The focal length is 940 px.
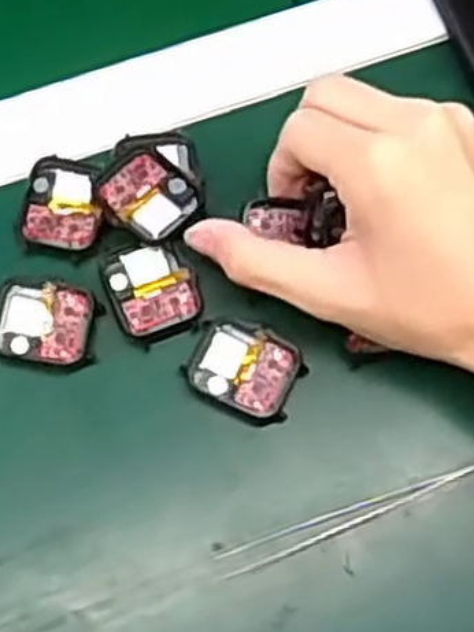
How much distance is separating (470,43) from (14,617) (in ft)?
1.086

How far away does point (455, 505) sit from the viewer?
0.390 meters

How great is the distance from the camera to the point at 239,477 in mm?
392

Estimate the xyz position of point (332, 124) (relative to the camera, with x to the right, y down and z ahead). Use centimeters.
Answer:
(3.7, -7.4, 37.3)

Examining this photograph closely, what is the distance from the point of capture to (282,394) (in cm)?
39.7

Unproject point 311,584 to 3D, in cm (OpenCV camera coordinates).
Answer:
(3.1, 11.0, 37.8)

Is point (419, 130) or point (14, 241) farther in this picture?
point (14, 241)

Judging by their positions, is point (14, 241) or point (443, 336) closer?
point (443, 336)

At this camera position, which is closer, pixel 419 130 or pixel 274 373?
pixel 419 130

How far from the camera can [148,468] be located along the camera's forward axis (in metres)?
0.388

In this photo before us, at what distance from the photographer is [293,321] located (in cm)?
40.7

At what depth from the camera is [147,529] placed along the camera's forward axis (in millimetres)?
382

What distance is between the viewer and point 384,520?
0.387 meters

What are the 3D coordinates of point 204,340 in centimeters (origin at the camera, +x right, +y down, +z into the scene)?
(-1.4, 1.1, 40.5)

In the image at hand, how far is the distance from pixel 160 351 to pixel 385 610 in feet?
0.470

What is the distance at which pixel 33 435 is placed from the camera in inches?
15.35

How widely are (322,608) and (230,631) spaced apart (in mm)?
39

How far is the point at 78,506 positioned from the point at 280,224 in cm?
14.9

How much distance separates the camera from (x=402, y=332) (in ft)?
1.237

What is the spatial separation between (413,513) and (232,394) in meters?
0.091

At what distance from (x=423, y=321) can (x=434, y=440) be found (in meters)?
0.059
